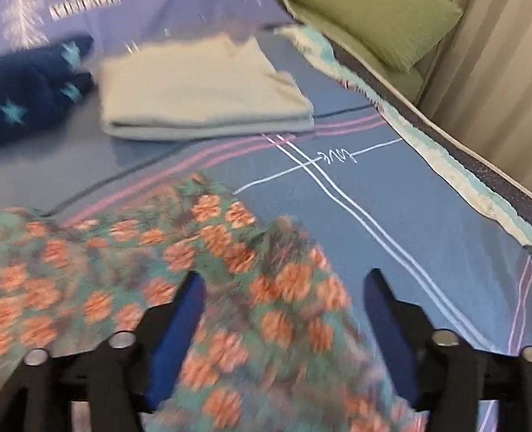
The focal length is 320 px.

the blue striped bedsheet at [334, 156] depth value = 340 millimeters
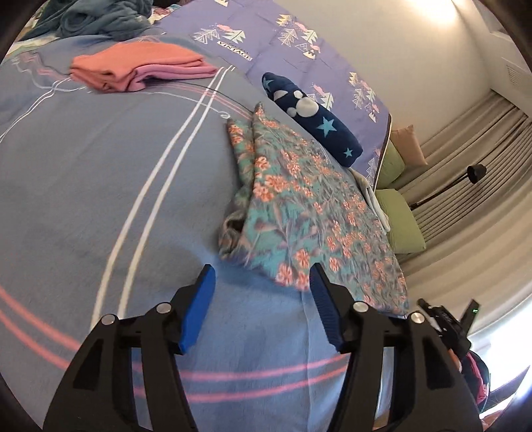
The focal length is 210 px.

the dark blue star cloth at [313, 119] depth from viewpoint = 502 millimeters
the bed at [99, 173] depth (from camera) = 106 millimeters
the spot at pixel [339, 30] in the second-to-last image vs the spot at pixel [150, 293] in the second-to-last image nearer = the spot at pixel [150, 293] in the second-to-last image
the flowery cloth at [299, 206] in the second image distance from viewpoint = 196 millimeters
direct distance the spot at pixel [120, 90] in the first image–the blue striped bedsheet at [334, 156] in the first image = 233 millimeters
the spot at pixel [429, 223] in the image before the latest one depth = 315 millimeters
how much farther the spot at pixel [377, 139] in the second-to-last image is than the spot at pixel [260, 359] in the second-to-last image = 265 millimeters
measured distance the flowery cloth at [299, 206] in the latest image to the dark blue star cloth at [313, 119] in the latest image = 409 millimeters
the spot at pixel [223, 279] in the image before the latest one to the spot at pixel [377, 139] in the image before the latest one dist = 327 millimeters
